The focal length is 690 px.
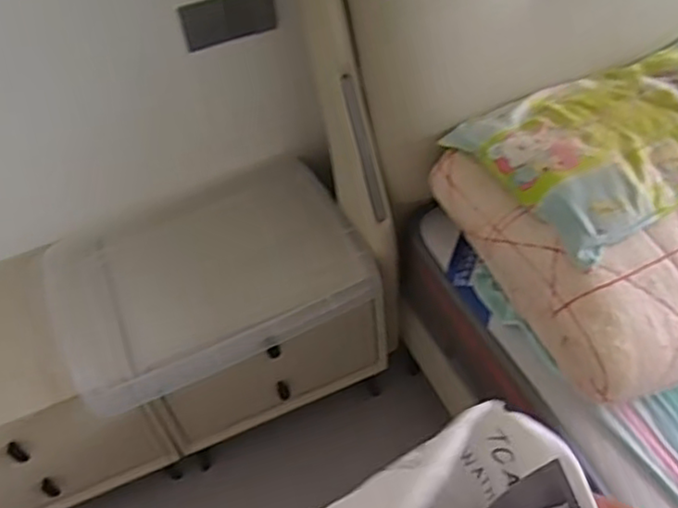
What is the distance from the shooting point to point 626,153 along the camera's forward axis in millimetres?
986

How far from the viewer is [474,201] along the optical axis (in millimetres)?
1076

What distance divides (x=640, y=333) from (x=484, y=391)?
14.86 inches

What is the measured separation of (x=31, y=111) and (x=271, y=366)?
3.000 ft

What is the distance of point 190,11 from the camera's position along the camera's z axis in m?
1.15

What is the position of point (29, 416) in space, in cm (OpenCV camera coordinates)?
(-54.3, 28.5, 120.6)

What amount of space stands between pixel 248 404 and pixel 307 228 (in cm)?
38.1

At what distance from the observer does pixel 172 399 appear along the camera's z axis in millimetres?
1320

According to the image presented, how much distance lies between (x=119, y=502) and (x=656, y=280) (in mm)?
1120

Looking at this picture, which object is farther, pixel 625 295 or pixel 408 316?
pixel 408 316

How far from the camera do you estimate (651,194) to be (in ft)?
3.17

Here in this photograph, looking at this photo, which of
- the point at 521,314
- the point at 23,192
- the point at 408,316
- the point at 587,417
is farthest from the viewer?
the point at 23,192

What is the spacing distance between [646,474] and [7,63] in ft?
5.21

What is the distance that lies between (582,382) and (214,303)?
2.133ft

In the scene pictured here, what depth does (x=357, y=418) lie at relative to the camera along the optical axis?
1.58 metres

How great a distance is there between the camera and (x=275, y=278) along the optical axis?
1277mm

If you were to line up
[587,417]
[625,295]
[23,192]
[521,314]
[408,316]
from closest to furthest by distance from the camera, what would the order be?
[625,295] → [587,417] → [521,314] → [408,316] → [23,192]

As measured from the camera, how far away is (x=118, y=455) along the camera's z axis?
1.32 meters

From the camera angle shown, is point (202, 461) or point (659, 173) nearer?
point (659, 173)

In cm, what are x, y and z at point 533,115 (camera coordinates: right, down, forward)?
(31.3, -22.2, 110.3)

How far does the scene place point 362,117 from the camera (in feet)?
3.79

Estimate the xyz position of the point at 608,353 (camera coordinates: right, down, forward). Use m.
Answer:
(0.359, 0.132, 0.914)

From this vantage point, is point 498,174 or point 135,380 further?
point 135,380
